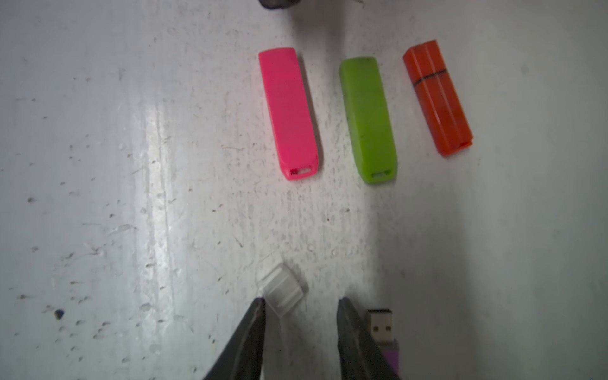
Along the approach direction, how far is the pink usb drive at (x=281, y=74) past the fingertips?

4.7 centimeters or so.

As seen by the hand camera, should the hand move up or down to line up on the pink usb drive at (x=281, y=74)?

Up.

